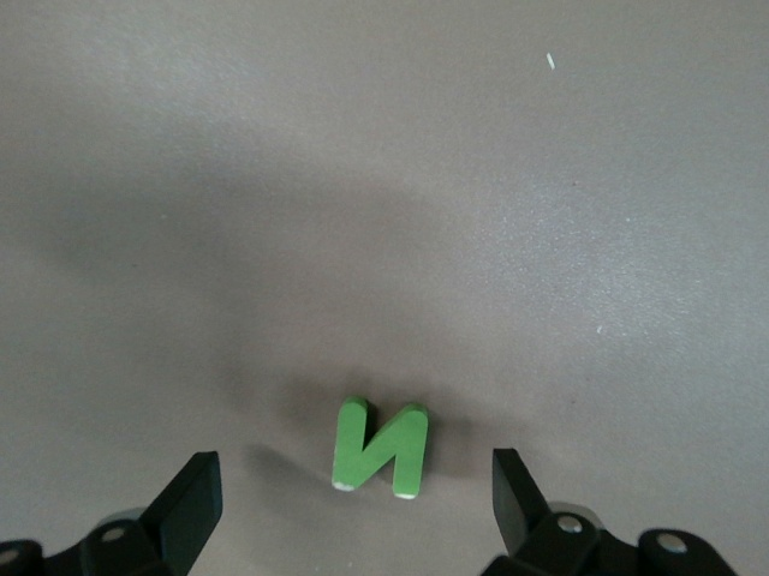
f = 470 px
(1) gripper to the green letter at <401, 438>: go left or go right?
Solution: Easy: right.
